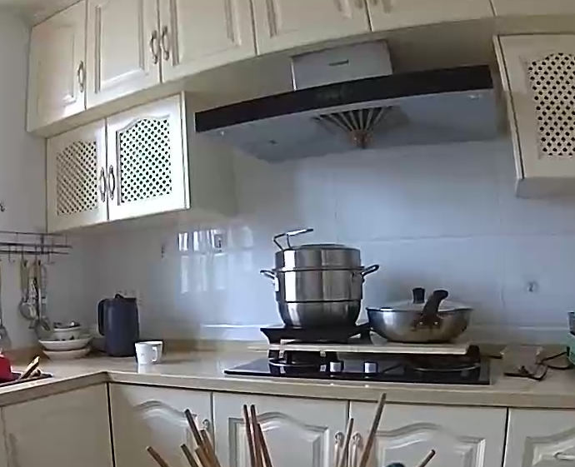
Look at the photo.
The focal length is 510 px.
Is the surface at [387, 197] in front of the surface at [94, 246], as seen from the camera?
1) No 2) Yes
2
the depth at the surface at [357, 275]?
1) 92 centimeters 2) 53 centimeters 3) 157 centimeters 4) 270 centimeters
3
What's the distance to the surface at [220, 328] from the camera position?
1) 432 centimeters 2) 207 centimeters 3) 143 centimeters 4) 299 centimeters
2
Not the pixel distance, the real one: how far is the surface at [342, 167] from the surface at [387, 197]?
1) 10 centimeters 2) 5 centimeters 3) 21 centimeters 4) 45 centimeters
3
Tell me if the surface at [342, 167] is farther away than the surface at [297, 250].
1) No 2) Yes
2
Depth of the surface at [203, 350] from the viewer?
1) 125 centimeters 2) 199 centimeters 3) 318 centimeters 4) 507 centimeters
2
